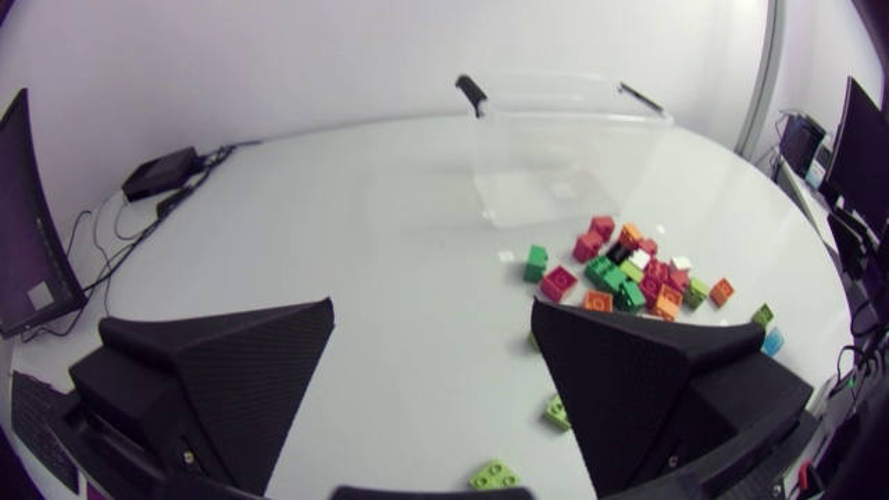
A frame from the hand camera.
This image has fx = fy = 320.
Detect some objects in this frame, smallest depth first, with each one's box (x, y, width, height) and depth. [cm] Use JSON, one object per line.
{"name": "green toy block", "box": [470, 458, 50, 32], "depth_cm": 19.2}
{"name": "lime green toy block", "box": [543, 394, 28, 38], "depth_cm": 22.8}
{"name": "green toy block", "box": [683, 278, 25, 32], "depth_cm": 29.1}
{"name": "green toy block", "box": [615, 281, 31, 33], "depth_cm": 29.8}
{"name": "red toy block", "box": [667, 271, 22, 21], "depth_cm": 30.6}
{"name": "red toy block", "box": [582, 290, 31, 22], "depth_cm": 31.5}
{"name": "red toy block", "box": [639, 275, 24, 33], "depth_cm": 32.1}
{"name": "clear plastic bin", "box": [457, 72, 217, 156], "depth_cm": 33.4}
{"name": "red toy block", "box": [540, 267, 38, 34], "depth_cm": 34.1}
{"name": "green toy block", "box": [524, 244, 25, 39], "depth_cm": 34.4}
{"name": "red toy block", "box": [572, 232, 32, 32], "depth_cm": 36.1}
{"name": "red toy block", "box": [618, 224, 25, 26], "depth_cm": 37.3}
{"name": "red toy block", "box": [589, 215, 26, 27], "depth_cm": 38.7}

